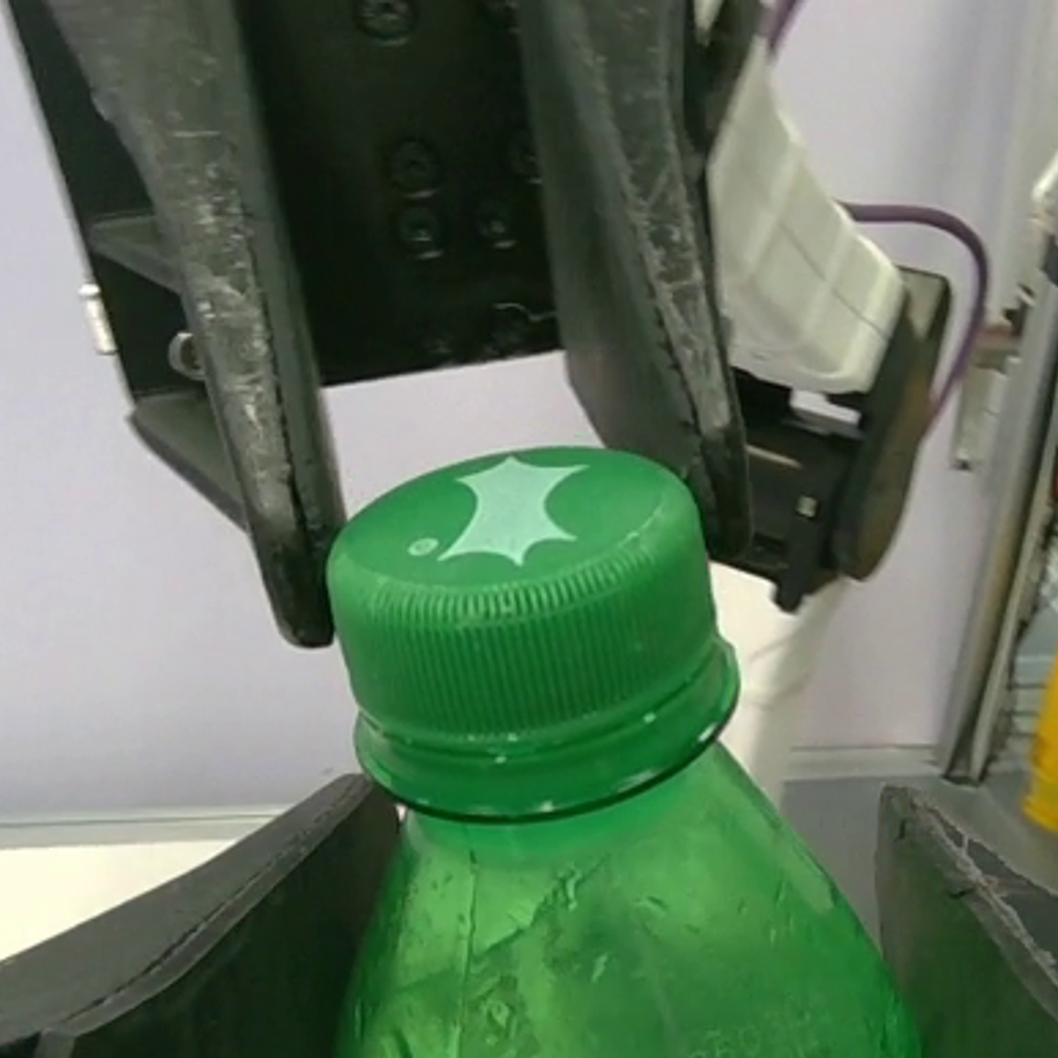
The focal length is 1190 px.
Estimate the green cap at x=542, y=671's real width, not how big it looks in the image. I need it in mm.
Probably around 30 millimetres.

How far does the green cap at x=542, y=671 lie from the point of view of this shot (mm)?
Maybe 90 millimetres.

